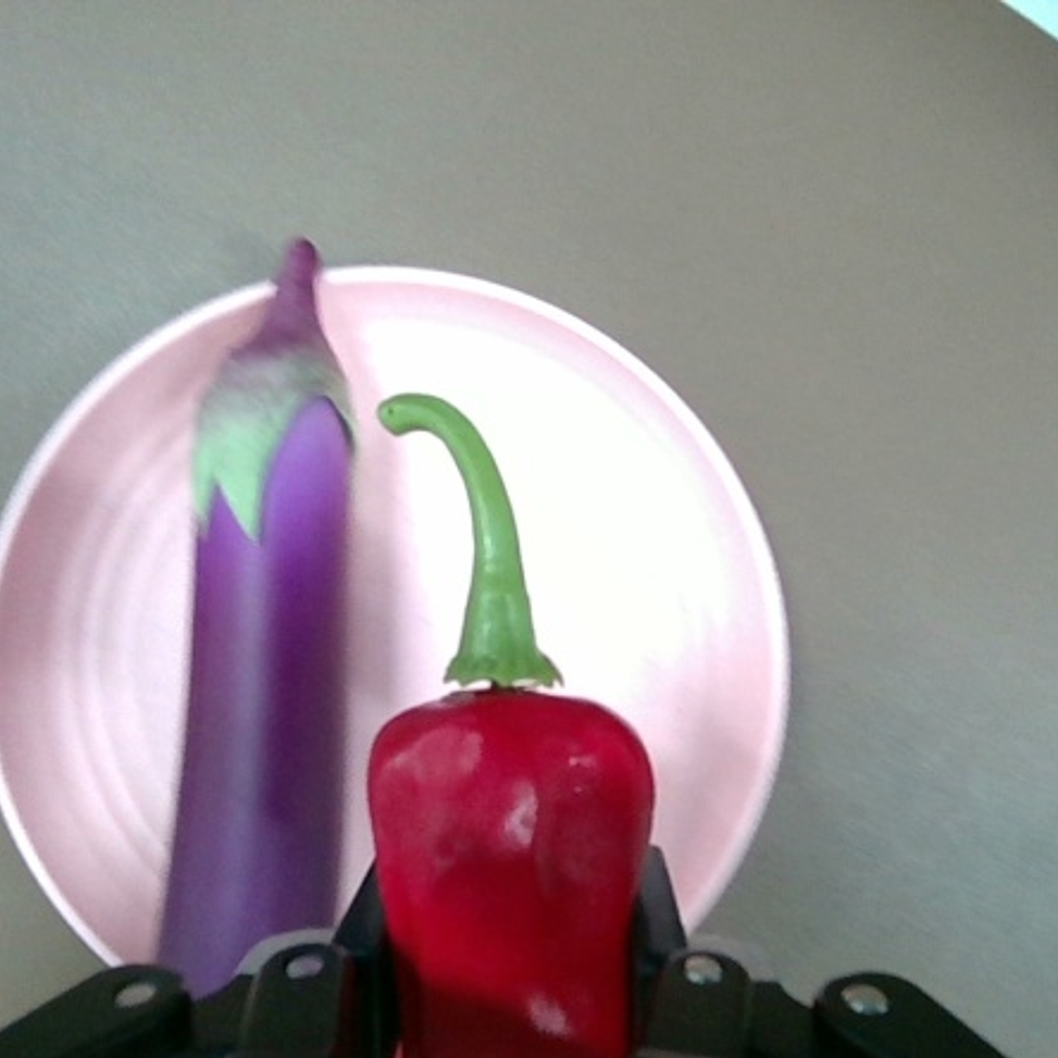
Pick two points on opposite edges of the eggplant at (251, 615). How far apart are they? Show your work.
Actual size: about 3.3 cm
Endpoints: (194, 611), (343, 622)
Size in pixels = sqrt((343 - 194)^2 + (622 - 611)^2) = 149 px
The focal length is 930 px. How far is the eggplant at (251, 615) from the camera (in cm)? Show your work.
Depth = focal length * actual size / size in pixels = 930 * 3.3 / 149 = 20.6 cm
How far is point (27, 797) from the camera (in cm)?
22.8
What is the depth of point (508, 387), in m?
0.245
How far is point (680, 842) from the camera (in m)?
0.243
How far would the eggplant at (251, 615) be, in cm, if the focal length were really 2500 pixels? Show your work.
Depth = focal length * actual size / size in pixels = 2500 * 3.3 / 149 = 55.4 cm
